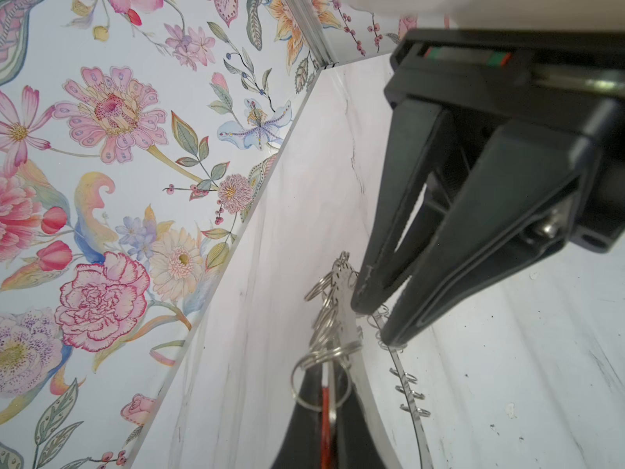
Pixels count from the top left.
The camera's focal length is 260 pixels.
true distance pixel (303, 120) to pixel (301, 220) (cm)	29.1
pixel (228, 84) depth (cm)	60.1
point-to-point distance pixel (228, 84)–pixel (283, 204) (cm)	28.6
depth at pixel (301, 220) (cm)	53.5
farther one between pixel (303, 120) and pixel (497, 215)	pixel (303, 120)
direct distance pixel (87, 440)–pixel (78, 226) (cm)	35.6
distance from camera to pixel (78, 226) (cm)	44.9
